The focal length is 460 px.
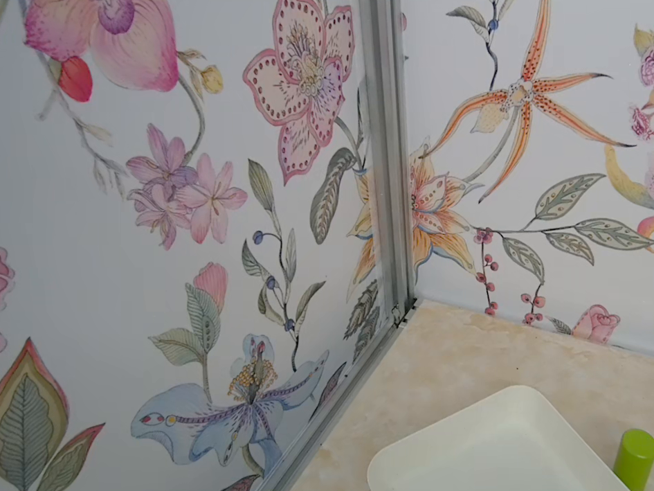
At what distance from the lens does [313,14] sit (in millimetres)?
456

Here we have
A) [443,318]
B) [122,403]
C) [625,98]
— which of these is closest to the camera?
[122,403]

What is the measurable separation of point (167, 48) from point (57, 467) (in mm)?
261

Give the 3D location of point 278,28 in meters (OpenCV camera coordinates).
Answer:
(-0.034, -0.170, 0.426)

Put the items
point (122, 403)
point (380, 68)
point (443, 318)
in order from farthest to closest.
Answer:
point (443, 318), point (380, 68), point (122, 403)

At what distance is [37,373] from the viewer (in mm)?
321

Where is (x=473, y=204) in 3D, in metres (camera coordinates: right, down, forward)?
(0.187, -0.049, 0.569)

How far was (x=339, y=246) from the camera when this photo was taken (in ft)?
1.832

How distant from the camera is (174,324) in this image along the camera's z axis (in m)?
0.394

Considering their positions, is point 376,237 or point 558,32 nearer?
point 558,32

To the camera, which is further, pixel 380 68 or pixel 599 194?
pixel 380 68

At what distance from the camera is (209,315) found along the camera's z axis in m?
0.421

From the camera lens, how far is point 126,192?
0.346m

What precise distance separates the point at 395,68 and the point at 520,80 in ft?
0.467

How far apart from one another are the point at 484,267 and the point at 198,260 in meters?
0.366

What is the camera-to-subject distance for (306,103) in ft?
1.544

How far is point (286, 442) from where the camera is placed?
0.538 m

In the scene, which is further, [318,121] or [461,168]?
[461,168]

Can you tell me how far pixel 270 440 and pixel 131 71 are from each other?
13.77 inches

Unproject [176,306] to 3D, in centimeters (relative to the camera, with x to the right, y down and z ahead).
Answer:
(-10.7, 4.5, 39.2)

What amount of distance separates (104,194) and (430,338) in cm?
38.6

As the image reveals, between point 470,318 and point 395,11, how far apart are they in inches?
14.07

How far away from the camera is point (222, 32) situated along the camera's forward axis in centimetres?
38.2
